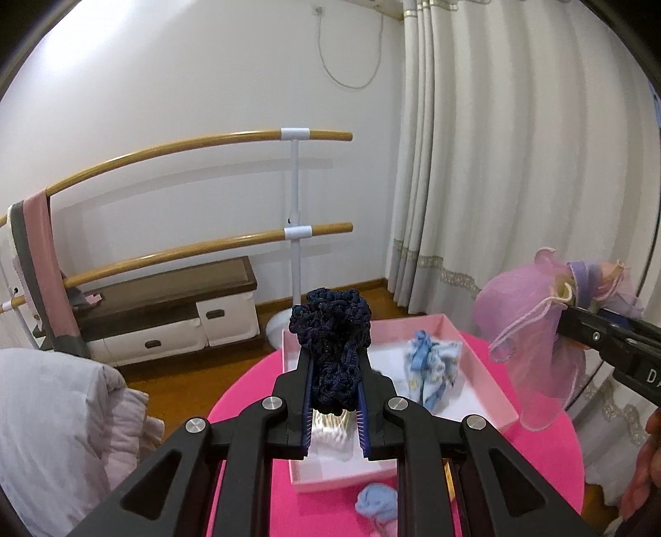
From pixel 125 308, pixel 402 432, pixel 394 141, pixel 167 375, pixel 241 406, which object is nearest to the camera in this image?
pixel 402 432

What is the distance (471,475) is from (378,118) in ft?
5.741

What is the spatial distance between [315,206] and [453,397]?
1396mm

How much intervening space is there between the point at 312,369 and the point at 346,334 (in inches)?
0.97

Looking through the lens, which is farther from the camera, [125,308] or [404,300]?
[404,300]

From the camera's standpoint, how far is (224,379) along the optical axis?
123.4 centimetres

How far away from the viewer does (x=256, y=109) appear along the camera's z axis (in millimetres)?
1071

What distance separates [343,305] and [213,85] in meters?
1.423

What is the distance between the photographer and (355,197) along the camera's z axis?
63.48 inches

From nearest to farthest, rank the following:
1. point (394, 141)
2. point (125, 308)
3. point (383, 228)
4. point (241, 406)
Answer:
point (241, 406)
point (125, 308)
point (394, 141)
point (383, 228)

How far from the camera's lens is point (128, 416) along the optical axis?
0.416m

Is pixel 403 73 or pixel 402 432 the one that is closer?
pixel 402 432

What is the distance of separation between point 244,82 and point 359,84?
0.682 metres

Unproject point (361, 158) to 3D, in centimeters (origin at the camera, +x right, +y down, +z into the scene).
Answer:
(19.2, -82.3, 147.8)

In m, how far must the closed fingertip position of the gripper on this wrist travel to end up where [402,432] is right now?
0.069

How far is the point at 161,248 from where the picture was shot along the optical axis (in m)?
1.218

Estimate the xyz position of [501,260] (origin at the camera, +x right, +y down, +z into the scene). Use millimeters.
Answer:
(815, -129, 1032)

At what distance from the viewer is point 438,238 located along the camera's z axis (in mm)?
1384

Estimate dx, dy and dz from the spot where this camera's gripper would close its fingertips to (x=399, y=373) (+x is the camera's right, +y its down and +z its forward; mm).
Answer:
(110, 104, 260)

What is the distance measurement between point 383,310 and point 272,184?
110.9 centimetres

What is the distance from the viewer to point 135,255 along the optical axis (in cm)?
115.7

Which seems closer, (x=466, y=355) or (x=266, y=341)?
(x=466, y=355)

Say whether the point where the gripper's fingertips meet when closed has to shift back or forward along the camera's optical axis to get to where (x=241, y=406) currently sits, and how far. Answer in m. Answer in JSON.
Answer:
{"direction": "forward", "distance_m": 0.195}

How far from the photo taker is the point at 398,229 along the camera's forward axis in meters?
1.634

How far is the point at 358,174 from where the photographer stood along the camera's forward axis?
1534 millimetres

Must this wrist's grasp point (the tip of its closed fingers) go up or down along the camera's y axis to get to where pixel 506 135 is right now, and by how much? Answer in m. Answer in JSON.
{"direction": "up", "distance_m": 0.683}

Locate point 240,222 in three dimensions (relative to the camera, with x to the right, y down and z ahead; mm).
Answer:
(-516, -372, 1369)
